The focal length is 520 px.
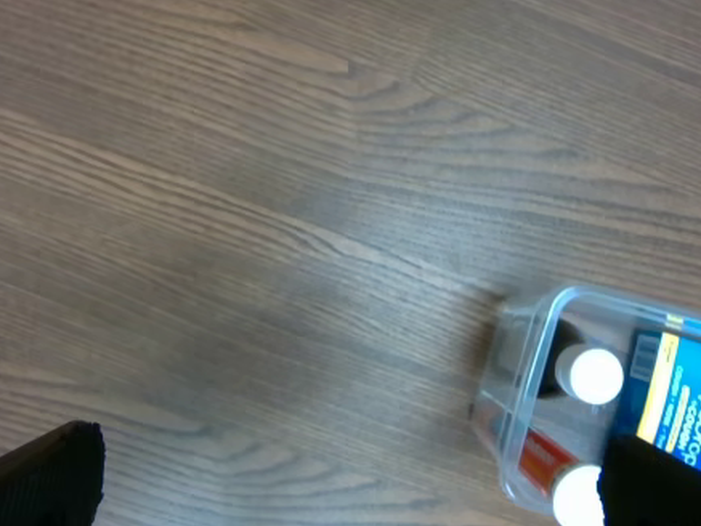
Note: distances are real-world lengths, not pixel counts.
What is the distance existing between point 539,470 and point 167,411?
249mm

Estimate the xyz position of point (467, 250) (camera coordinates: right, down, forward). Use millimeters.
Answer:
(87, -9, 389)

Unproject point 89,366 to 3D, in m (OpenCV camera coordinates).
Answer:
(-0.184, 0.073, 0.365)

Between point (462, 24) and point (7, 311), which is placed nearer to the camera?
point (7, 311)

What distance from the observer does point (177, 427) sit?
14.55 inches

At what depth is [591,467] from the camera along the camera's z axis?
249mm

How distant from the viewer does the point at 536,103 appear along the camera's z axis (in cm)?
39.5

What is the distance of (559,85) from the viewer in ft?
1.303

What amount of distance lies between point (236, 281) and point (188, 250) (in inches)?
1.59

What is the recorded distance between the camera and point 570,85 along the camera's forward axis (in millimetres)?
398

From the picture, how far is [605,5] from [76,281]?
44.6 cm

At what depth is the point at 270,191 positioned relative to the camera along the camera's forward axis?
377 millimetres

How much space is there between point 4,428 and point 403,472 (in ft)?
0.934

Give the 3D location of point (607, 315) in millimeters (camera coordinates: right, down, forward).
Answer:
(197, 40, 399)

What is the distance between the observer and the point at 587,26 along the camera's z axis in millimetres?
400

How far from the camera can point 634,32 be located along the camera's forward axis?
40.3 cm

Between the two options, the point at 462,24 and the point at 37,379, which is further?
the point at 462,24

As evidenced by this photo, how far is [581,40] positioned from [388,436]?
1.098 ft

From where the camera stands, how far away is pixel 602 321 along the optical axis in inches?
15.67

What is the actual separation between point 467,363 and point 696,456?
0.171 metres
